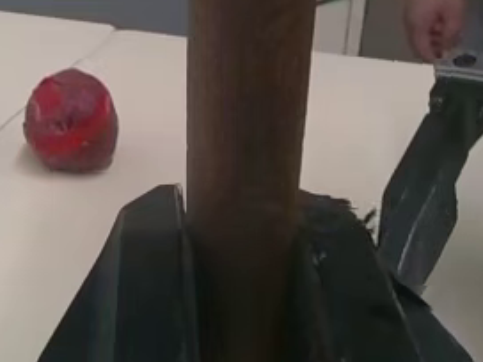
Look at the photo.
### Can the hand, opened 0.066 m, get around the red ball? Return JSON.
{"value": true}

